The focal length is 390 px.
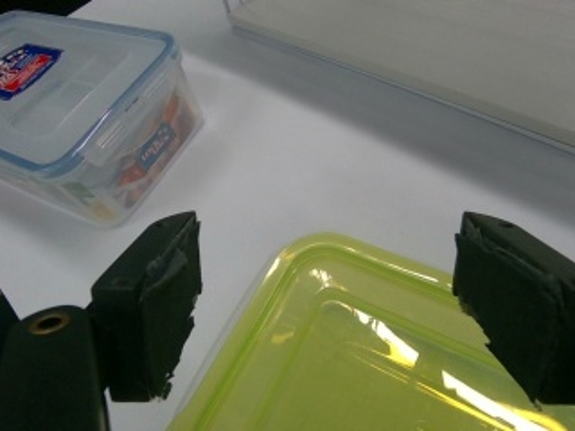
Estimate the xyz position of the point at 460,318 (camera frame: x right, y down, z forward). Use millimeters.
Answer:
(84, 50, 187)

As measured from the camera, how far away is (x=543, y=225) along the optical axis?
20.3 centimetres

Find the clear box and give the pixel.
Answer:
[47,108]

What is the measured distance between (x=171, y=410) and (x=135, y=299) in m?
0.153

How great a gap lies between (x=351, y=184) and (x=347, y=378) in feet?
0.374

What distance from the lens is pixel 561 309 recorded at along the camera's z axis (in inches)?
2.63

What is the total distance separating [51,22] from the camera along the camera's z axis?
0.284 meters

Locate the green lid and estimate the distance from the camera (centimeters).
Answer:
(344, 342), 19.3 centimeters

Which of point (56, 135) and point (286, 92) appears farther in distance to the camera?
point (286, 92)

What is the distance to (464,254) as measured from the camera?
96 mm

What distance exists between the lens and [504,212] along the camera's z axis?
0.212 m

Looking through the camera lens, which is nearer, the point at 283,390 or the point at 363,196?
the point at 283,390

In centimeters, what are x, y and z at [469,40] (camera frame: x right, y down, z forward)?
(12.9, -12.4, 27.2)

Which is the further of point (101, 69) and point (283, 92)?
point (283, 92)

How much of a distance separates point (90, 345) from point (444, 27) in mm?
310

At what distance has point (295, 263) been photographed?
220mm

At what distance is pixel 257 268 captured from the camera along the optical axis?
22.5cm

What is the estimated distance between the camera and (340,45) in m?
0.299

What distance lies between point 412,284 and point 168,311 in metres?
0.152
